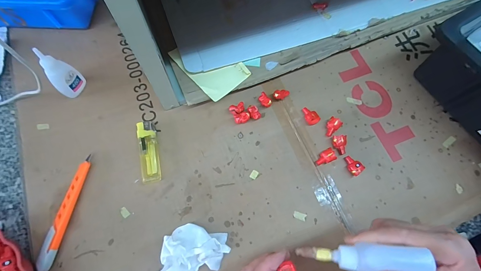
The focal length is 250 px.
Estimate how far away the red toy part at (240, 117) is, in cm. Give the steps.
Edge pixels: (234, 121), (249, 115)
Actual span ~ 2.2 cm
Apparent span = sqrt((249 - 234)**2 + (121 - 115)**2) = 16 px
Depth = focal length * actual span / apparent span = 250 * 2.2 / 16 = 34.4 cm
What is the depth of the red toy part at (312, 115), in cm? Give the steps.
Edge pixels: (304, 107), (315, 124)
Actual span ~ 2.8 cm
Apparent span = sqrt((315 - 304)**2 + (124 - 107)**2) = 20 px
Depth = focal length * actual span / apparent span = 250 * 2.8 / 20 = 35.0 cm
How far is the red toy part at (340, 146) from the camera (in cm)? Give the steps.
Edge pixels: (340, 134), (340, 155)
Actual span ~ 2.7 cm
Apparent span = 155 - 134 = 21 px
Depth = focal length * actual span / apparent span = 250 * 2.7 / 21 = 32.1 cm
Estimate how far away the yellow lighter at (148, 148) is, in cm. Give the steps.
Edge pixels: (145, 121), (151, 181)
Actual span ~ 7.7 cm
Apparent span = sqrt((151 - 145)**2 + (181 - 121)**2) = 60 px
Depth = focal length * actual span / apparent span = 250 * 7.7 / 60 = 32.1 cm
